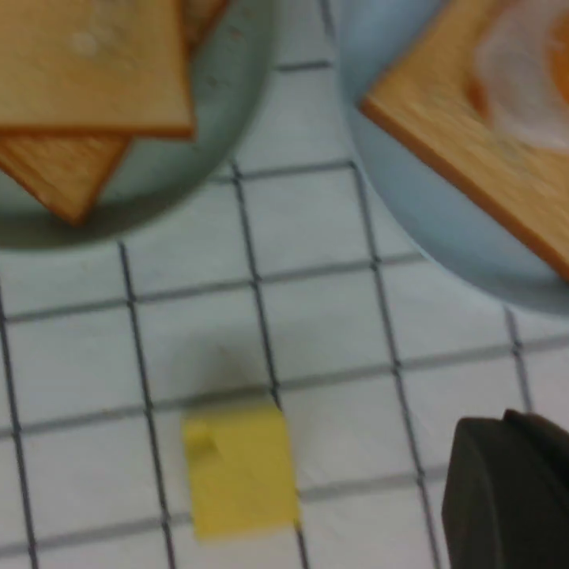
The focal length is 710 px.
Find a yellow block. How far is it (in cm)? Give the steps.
Pixel: (238, 453)
Edge pixels: (232, 411), (248, 532)
Size in the image = √((248 − 232)² + (532 − 411)²) = 122 px
Real size ≈ 3.8 cm
Distance from the camera = focal length × real size ÷ size in the image = 710 × 3.8 ÷ 122 = 22.1 cm
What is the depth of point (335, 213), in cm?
27.7
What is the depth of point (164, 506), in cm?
25.8
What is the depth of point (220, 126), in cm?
27.0
